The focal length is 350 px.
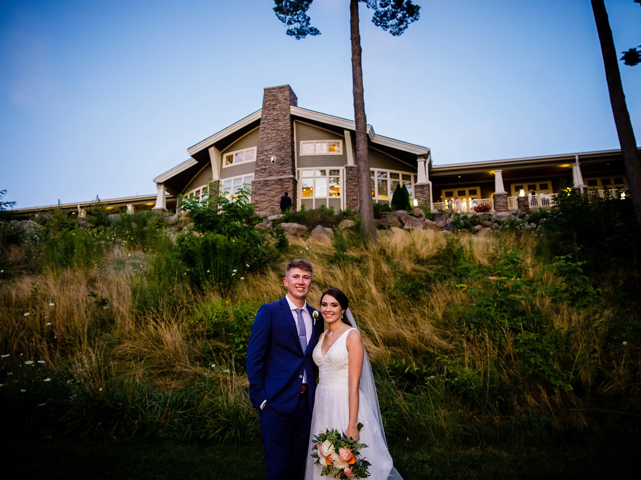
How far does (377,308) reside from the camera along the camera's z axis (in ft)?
19.4

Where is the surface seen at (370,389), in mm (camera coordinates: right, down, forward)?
(426, 1277, 3007)

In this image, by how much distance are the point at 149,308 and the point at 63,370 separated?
159 centimetres

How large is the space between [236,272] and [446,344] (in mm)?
4133

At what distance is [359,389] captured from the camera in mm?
2861

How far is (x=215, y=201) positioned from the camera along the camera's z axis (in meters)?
7.88

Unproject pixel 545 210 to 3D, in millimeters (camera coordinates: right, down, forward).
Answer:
(8084, -1079, 12548)

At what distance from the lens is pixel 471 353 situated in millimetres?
4658

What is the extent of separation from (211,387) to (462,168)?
21110 millimetres

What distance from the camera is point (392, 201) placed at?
17435 mm

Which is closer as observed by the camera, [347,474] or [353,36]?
[347,474]

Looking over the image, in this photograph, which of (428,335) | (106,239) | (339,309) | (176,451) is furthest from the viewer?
(106,239)

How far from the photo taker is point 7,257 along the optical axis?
865 cm

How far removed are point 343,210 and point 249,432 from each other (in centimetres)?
1250

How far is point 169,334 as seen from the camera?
523 cm

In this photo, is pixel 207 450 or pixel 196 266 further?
pixel 196 266

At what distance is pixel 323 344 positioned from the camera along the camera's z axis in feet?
9.56

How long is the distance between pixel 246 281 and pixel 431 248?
4719 mm

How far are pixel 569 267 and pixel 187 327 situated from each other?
20.0ft

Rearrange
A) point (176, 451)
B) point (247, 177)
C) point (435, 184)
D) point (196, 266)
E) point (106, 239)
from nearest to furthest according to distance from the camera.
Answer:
point (176, 451) → point (196, 266) → point (106, 239) → point (247, 177) → point (435, 184)

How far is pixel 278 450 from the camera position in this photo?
2.53 m

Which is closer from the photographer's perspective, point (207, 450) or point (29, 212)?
point (207, 450)

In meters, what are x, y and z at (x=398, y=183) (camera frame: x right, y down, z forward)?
(4.71, -3.44, 21.13)
